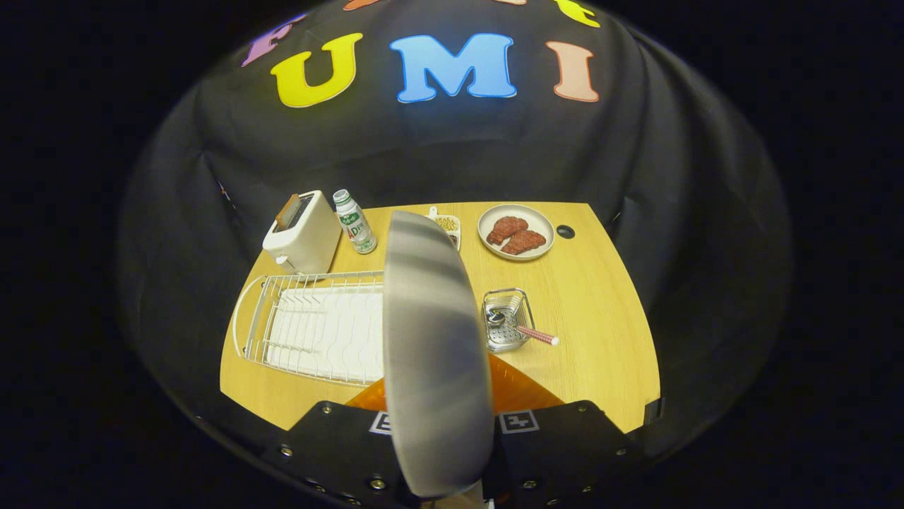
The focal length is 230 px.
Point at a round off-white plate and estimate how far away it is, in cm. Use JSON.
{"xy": [538, 223], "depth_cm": 57.9}
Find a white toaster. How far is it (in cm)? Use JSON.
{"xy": [306, 230], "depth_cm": 41.2}
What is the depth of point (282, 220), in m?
0.396
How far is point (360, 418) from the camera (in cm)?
6.1
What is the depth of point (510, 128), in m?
0.550
